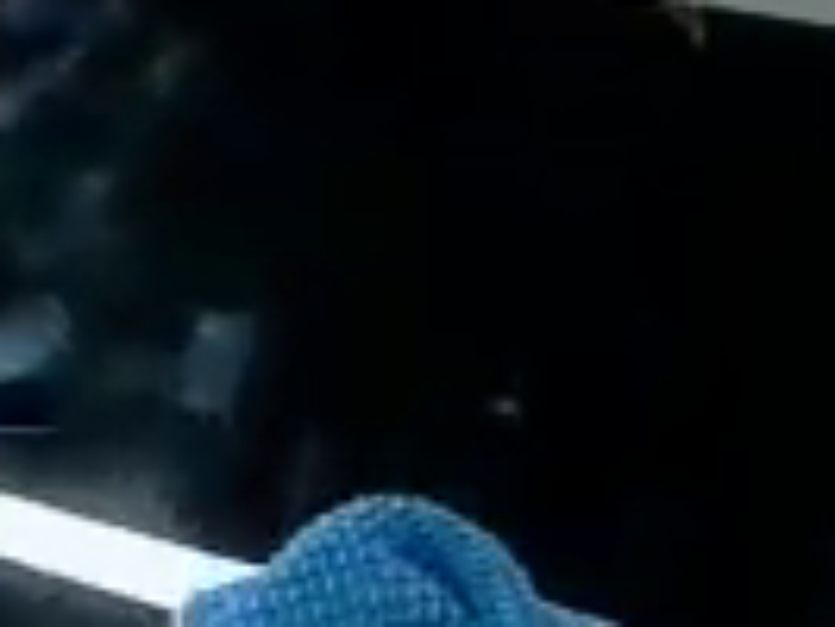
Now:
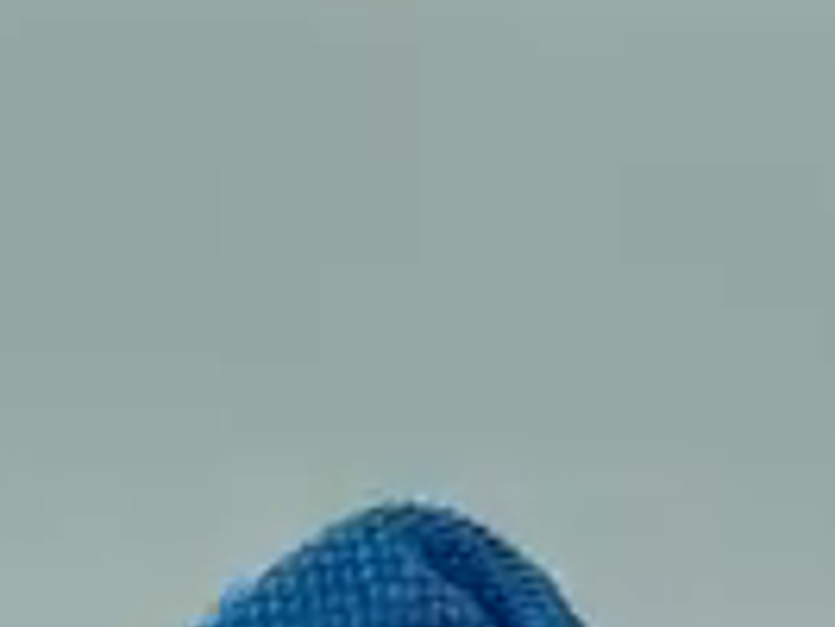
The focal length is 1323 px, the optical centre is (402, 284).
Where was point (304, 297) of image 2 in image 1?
out of view
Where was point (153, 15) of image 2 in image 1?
out of view
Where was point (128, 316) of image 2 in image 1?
out of view
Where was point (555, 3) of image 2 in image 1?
out of view
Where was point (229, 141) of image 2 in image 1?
out of view
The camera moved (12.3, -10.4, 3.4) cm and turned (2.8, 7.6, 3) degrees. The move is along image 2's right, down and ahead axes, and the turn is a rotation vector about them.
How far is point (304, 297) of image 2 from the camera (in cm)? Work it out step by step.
Match in image 1: out of view, so can't triangulate
Depth ≈ 18.4 cm
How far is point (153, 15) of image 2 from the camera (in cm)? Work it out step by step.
Match in image 1: out of view, so can't triangulate
Depth ≈ 22.1 cm
